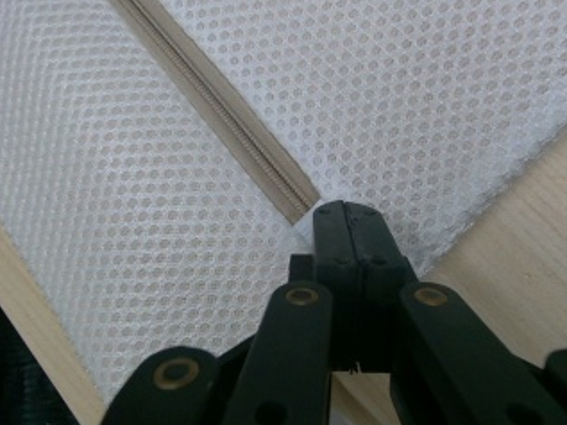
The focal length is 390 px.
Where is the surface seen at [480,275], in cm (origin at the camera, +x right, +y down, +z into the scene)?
(5.4, 1.7, 10.2)

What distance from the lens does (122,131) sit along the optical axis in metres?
0.131

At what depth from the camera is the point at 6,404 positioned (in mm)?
157

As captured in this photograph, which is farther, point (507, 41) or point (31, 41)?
point (31, 41)

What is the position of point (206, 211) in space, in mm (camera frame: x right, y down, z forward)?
(-23, 0, 122)

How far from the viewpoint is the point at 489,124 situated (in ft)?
0.342

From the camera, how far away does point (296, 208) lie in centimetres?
11.5

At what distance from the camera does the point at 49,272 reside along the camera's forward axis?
0.439 feet

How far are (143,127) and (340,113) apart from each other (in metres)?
0.064

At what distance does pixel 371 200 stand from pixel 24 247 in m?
0.118

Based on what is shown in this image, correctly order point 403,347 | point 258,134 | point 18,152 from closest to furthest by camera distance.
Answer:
1. point 403,347
2. point 258,134
3. point 18,152

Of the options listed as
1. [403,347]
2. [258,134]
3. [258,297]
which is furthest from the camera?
[258,134]

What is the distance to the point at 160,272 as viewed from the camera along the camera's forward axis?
12.4 cm

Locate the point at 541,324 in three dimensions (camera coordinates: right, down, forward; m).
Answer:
(0.068, 0.030, 0.098)

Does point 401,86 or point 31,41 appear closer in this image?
point 401,86

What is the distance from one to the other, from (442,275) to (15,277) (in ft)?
0.453

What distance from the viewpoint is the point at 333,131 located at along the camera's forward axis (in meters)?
0.115

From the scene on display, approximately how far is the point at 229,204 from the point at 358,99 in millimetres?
50

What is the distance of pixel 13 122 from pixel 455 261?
6.05 inches

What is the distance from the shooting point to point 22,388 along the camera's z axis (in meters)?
0.161

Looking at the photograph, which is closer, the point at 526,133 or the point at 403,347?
the point at 403,347

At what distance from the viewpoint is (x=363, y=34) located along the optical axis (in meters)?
0.115

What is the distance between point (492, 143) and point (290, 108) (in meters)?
0.059
